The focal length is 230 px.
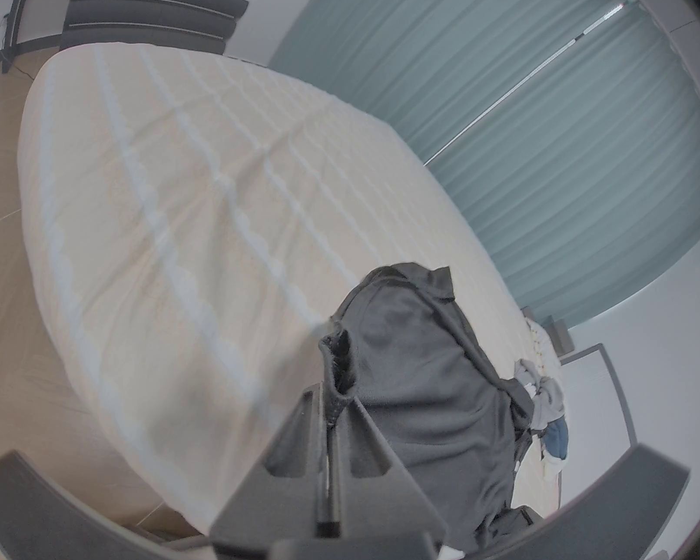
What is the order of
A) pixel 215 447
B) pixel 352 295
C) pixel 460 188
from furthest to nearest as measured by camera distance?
pixel 460 188 > pixel 352 295 > pixel 215 447

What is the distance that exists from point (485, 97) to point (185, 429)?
70.07 inches

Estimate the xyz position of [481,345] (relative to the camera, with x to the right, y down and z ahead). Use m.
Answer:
(0.286, 0.140, 0.446)

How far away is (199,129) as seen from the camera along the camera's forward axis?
18.7 centimetres

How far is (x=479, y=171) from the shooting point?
4.162 ft

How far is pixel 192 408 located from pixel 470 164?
1674 mm

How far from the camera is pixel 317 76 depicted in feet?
4.440

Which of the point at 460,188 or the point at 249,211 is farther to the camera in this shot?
the point at 460,188

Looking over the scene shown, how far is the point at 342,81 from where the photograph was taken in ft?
4.316

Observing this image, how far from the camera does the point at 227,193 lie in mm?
181

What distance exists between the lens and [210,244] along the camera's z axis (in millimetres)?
150

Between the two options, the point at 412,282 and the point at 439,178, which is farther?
the point at 439,178

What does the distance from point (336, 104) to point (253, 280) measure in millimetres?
737

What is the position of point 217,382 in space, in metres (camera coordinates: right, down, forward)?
(-0.079, 0.063, 0.115)

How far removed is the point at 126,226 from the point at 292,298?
13.8 centimetres

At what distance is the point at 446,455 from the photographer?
204 millimetres

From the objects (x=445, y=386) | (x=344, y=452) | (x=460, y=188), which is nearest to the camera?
(x=344, y=452)

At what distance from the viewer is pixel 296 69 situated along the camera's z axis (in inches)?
54.03

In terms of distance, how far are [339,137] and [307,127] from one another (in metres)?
0.102

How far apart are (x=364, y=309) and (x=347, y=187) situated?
0.714 feet

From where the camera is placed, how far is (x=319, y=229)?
0.252m

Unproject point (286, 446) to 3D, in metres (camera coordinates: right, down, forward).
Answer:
(-0.018, 0.051, 0.058)
